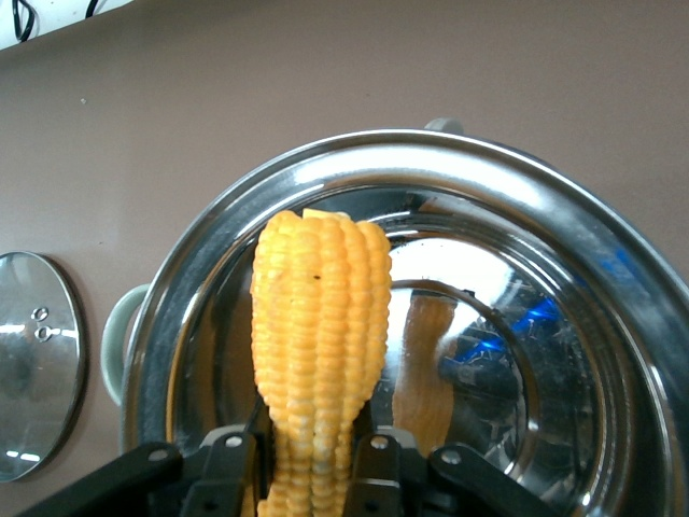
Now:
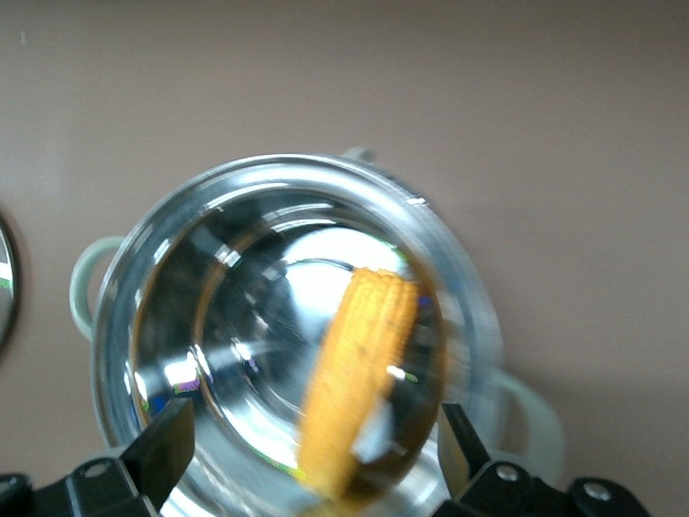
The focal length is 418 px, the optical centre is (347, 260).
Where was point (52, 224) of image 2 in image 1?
[112, 280]
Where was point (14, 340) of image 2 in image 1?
[84, 407]
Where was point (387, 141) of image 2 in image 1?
[466, 126]
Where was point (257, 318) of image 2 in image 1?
hidden
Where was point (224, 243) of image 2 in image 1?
hidden
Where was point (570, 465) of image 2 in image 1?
out of view
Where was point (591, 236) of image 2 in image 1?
out of view
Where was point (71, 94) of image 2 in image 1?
[124, 144]
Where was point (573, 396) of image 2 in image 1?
out of view
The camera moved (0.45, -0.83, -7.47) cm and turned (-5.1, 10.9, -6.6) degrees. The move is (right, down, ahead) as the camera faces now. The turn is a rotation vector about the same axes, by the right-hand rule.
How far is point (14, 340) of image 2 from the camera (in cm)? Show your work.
In image 1: (84, 407)
Lens distortion: small
Corrected for the turn = (84, 407) rotated by (5.1, -10.9, 6.6) degrees = (-50, 346)
Disparity in x = -50 - 14 = -64 px
Pixels from centre = -50 - 347 = -397 px
Depth = (focal length · move right - pixels from centre · move ahead) / disparity = (418 · 0.45 - (-397) · (-7.47)) / (-64) = (188.1 - 2965.59) / (-64) = -2777.49 / (-64) = 43.4 cm
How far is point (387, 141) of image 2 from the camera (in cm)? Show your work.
In image 1: (466, 126)
Lens distortion: small
Corrected for the turn = (466, 126) rotated by (5.1, -10.9, 6.6) degrees = (402, 100)
Disparity in y = 100 - 141 = -41 px
Pixels from centre = 100 - 260 = -160 px
Depth = (focal length · move down - pixels from centre · move ahead) / disparity = (418 · (-0.83) - (-160) · (-7.47)) / (-41) = (-346.94 - 1195.2) / (-41) = -1542.14 / (-41) = 37.6 cm
